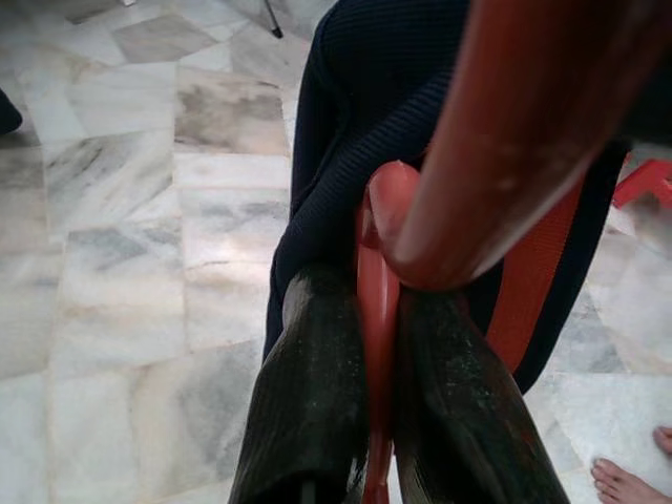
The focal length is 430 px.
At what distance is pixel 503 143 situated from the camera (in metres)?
0.081

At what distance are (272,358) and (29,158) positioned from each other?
1347 mm

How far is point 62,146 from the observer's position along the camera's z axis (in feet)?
3.709

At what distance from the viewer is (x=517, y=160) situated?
82mm

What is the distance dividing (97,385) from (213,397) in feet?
0.755

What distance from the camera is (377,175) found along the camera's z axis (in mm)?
80

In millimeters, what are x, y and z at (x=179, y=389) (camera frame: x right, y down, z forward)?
(-326, 272, 838)

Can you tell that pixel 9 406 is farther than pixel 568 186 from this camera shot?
Yes

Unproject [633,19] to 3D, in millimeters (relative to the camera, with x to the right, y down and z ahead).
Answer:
(46, -37, 68)

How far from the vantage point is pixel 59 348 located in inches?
33.76

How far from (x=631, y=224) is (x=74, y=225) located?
1.433m

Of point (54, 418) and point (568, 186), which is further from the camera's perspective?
point (54, 418)

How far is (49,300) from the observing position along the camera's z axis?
906 mm

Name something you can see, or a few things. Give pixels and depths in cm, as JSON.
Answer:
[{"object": "red bar", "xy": [376, 315], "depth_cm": 7.0}]

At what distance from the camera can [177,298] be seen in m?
0.927

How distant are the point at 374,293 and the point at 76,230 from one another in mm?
1127

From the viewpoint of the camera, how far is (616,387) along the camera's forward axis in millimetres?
908

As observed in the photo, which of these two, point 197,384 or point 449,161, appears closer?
point 449,161
